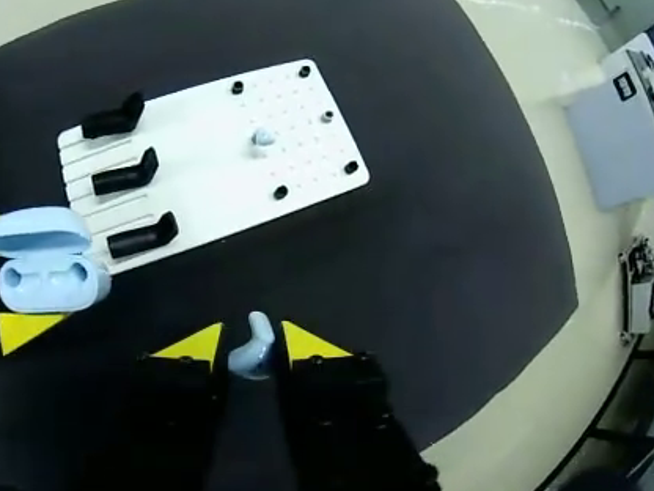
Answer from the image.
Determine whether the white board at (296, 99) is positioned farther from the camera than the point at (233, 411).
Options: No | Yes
Yes
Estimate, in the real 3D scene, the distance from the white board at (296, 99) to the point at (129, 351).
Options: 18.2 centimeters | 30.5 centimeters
30.5 centimeters
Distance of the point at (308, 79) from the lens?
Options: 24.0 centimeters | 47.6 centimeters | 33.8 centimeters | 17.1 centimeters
33.8 centimeters
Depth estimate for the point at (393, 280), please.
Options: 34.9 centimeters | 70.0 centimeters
34.9 centimeters
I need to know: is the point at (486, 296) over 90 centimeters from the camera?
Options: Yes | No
No
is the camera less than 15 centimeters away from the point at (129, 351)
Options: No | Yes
No
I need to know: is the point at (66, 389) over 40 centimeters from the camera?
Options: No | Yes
No
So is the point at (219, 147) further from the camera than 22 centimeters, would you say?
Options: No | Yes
Yes
